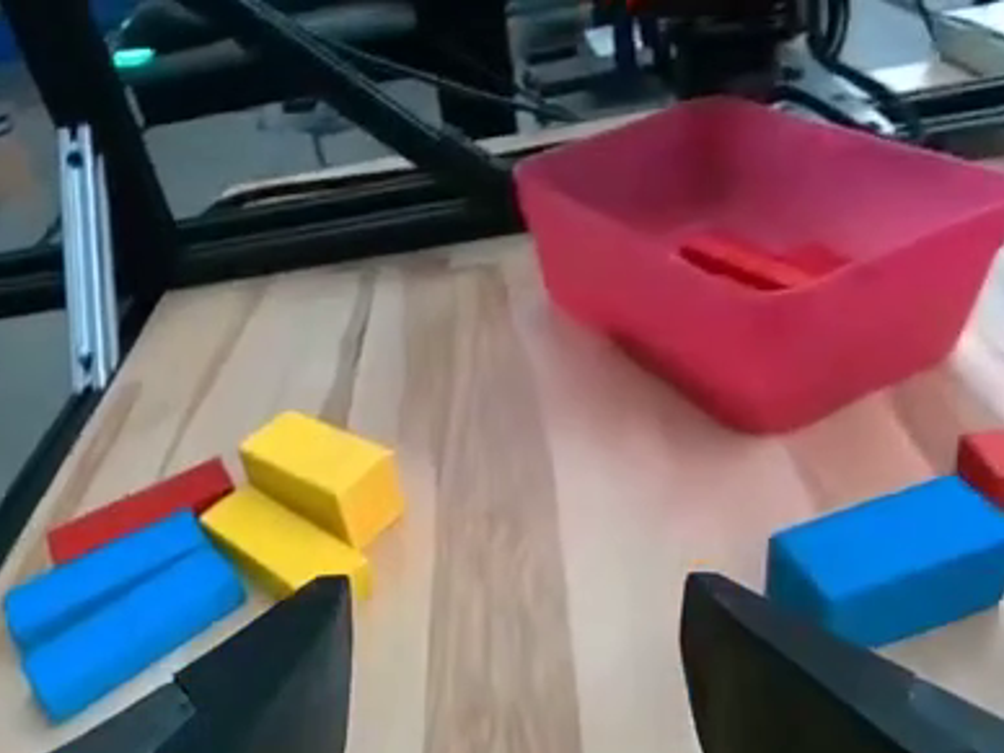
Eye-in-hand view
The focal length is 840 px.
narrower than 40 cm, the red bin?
Yep.
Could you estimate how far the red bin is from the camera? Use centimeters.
29.0
